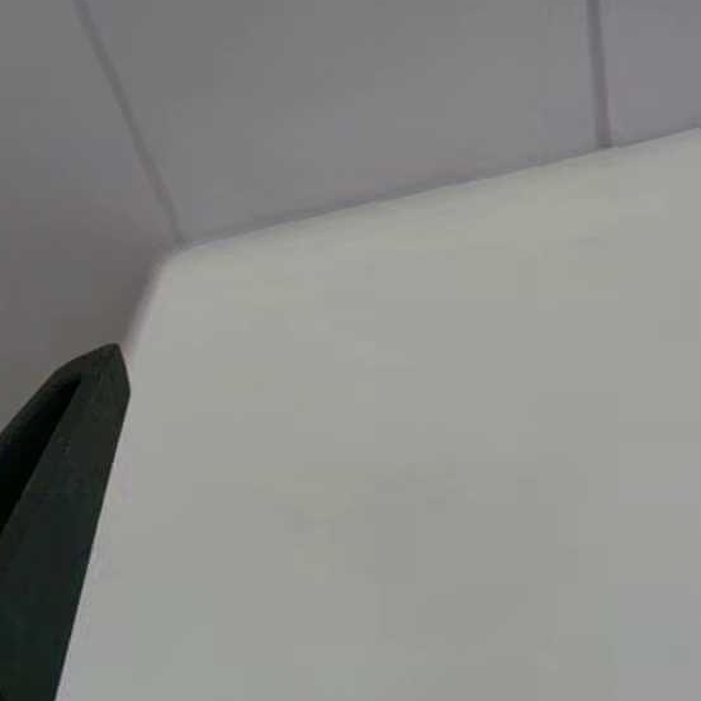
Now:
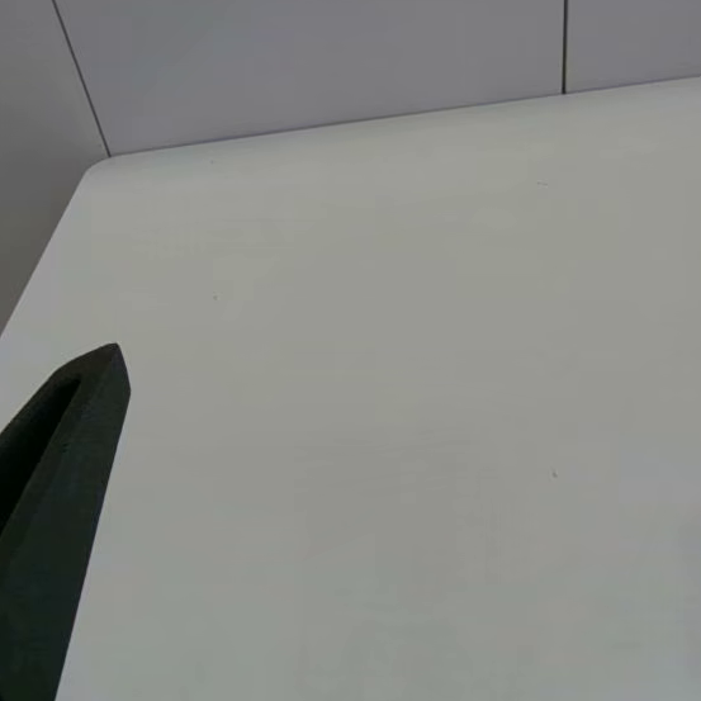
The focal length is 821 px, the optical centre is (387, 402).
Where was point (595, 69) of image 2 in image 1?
[635, 117]
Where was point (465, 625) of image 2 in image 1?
[540, 673]
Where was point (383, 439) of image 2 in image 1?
[453, 500]
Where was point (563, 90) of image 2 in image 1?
[606, 144]
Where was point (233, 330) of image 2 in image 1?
[309, 405]
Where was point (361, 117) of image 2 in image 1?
[413, 190]
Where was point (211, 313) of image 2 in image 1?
[287, 391]
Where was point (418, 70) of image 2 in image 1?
[463, 142]
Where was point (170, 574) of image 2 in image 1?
[267, 638]
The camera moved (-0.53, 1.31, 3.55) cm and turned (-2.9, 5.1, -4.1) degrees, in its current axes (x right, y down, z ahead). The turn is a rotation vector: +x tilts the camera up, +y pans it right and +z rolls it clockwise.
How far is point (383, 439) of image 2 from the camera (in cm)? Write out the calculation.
Match in image 1: (453, 500)
Lens distortion: small
With the camera's turn undone = (453, 500) rotated by (2.9, -5.1, 4.1) degrees = (374, 460)
Shift in y = 460 − 439 = 21 px
Pixels from centre = 460 − 402 = 58 px
Depth = (focal length × move down − pixels from centre × move ahead) / shift = (821 × 1.31 − 58 × 3.55) / 21 = (1075.51 − 205.9) / 21 = 869.61 / 21 = 41.4 cm
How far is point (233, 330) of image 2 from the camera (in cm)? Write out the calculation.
Match in image 1: (309, 405)
Lens distortion: small
With the camera's turn undone = (309, 405) rotated by (2.9, -5.1, 4.1) degrees = (236, 355)
Shift in y = 355 − 330 = 25 px
Pixels from centre = 355 − 402 = -47 px
Depth = (focal length × move down − pixels from centre × move ahead) / shift = (821 × 1.31 − (-47) × 3.55) / 25 = (1075.51 − (-166.85)) / 25 = 1242.36 / 25 = 49.7 cm
